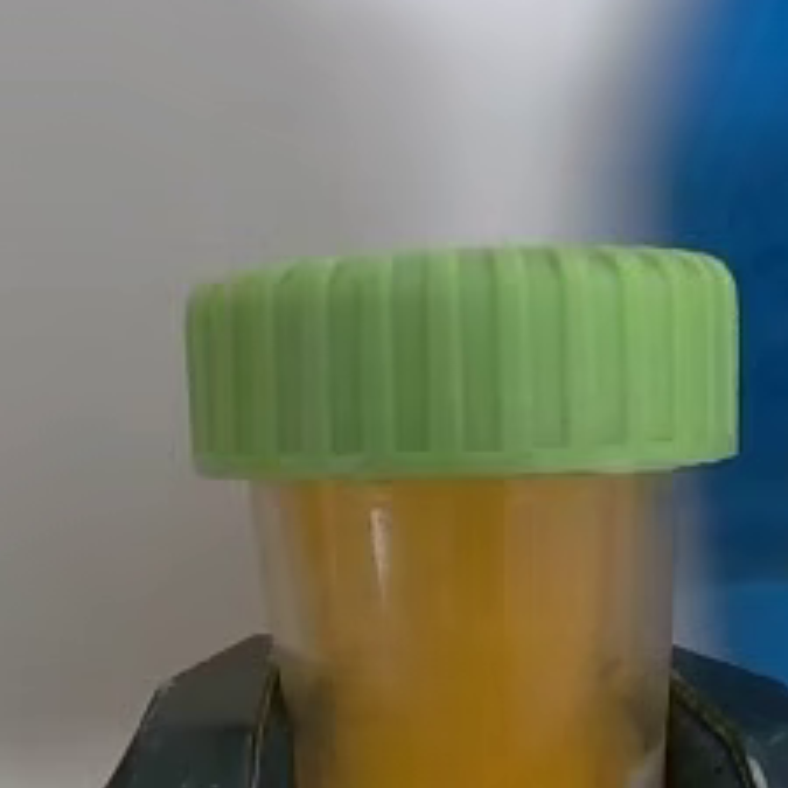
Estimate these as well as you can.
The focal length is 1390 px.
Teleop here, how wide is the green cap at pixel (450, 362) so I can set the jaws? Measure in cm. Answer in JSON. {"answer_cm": 1.2}
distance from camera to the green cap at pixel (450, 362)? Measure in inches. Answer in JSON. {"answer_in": 2.9}
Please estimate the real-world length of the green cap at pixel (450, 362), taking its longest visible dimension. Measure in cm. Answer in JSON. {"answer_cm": 3.2}
